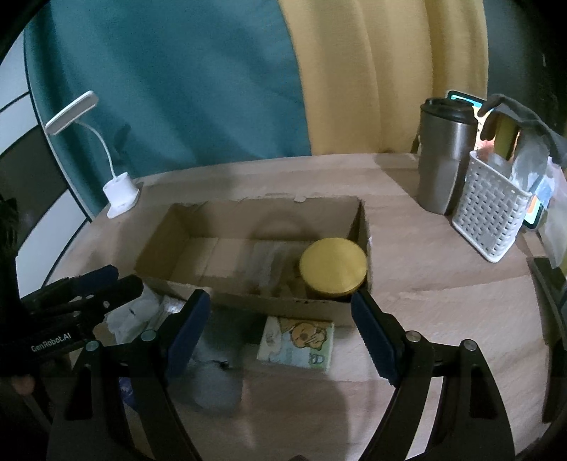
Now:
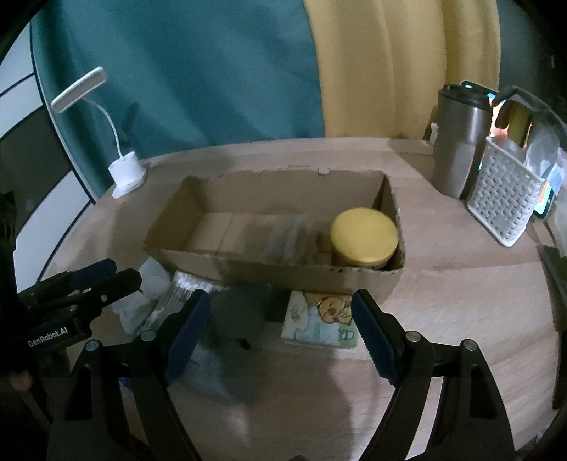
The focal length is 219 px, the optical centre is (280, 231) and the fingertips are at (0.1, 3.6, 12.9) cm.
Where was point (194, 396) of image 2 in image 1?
[181, 406]
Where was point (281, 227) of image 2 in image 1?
[258, 254]
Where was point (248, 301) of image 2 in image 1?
[228, 325]
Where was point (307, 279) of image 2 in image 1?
[280, 306]
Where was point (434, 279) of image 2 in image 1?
[412, 301]
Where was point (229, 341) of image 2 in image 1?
[210, 361]
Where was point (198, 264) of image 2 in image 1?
[183, 290]
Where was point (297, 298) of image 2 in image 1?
[272, 323]
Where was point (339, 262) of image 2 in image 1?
[309, 293]
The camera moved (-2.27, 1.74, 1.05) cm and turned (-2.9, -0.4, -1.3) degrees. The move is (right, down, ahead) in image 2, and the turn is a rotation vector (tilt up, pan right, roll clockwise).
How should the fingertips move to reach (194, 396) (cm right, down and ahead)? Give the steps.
Match in image 1: (181, 406)
Lens distortion: too large to triangulate
Depth ≈ 14.7 cm
Right of the camera ≈ -8.0 cm
Down from the camera ≈ 15.2 cm
From the fingertips = (right, down, depth) − fingertips = (-8.0, 15.2, 14.7) − (0.1, 3.6, 12.9) = (-8.1, 11.6, 1.8) cm
Would closing now pinch that exact spot? no
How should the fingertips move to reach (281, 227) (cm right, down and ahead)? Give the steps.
Match in image 1: (258, 254)
Lens distortion: small
Corrected for the turn = (258, 254) rotated by (2.9, 0.4, 1.3) degrees = (259, 242)
Shift in x = 259 − 281 = -22 px
Pixels from centre = 259 − 280 = -21 px
Depth = (focal length × move right − pixels from centre × move ahead) ÷ shift = (219 × (-2.27) − (-21) × 1.05) ÷ (-22) = (-497.13 − (-22.05)) ÷ (-22) = -475.08 ÷ (-22) = 21.6 cm
Right of the camera = (x − centre x) × depth ÷ focal length = (281 − 280) × 21.6 ÷ 219 = 0.1 cm
Down from the camera = (y − centre y) × depth ÷ focal length = (227 − 231) × 21.6 ÷ 219 = -0.4 cm
From the fingertips = (right, down, depth) − fingertips = (0.1, -0.4, 21.6) − (0.1, 3.6, 12.9) = (0.0, -4.0, 8.7) cm
Would closing now pinch that exact spot? no
